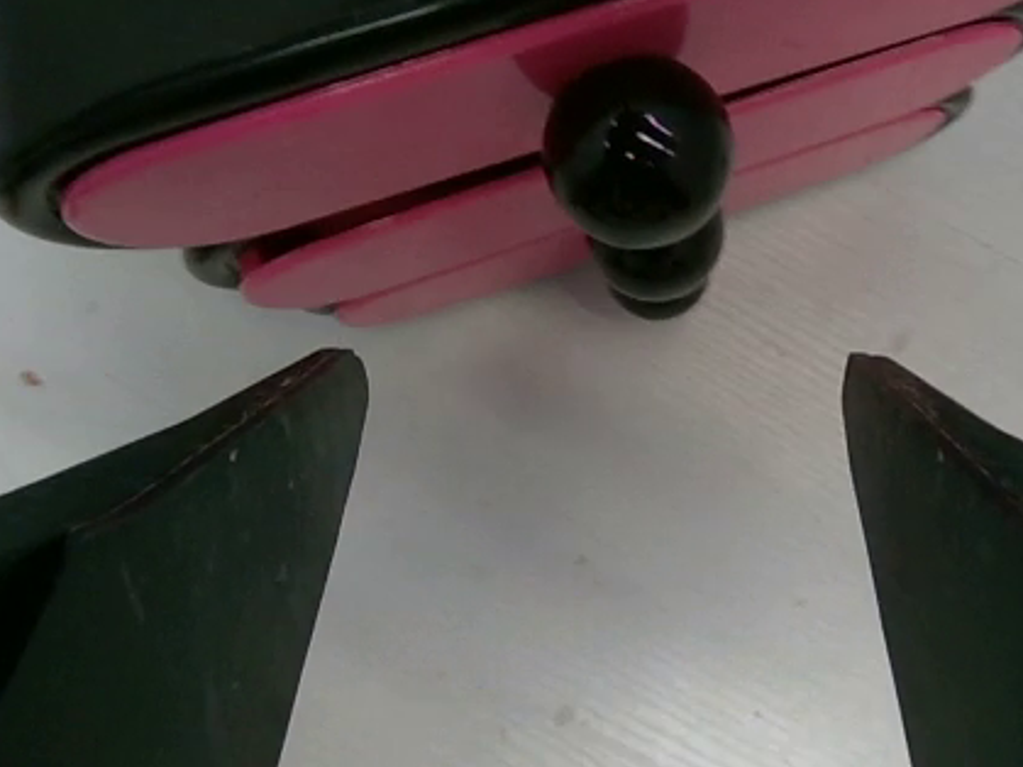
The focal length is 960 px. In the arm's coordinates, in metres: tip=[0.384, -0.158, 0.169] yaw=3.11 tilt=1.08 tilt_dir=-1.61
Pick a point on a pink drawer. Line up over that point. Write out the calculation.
Pink drawer: pixel (421, 240)
Where the gripper would land: (607, 417)
Gap right in the picture ≈ -0.039 m
Gap up in the picture ≈ 0.033 m
Picture right, in the arm's axes = (cos(yaw), sin(yaw)) = (cos(3.11), sin(3.11)) = (-1.000, 0.032)
Picture up, in the arm's axes = (-sin(yaw), cos(yaw)) = (-0.032, -1.000)
Move = gap right × picture right + gap up × picture up = -0.039 × (-1.000, 0.032) + 0.033 × (-0.032, -1.000) = (0.038, -0.034) m
Goal = tip + move = (0.384, -0.158) + (0.038, -0.034) = (0.422, -0.192) m
Distance to move = √(0.038² + (-0.034)²) = 0.051 m
Lined up already (within 0.02 m)? 0.051 ≥ 0.02, so no
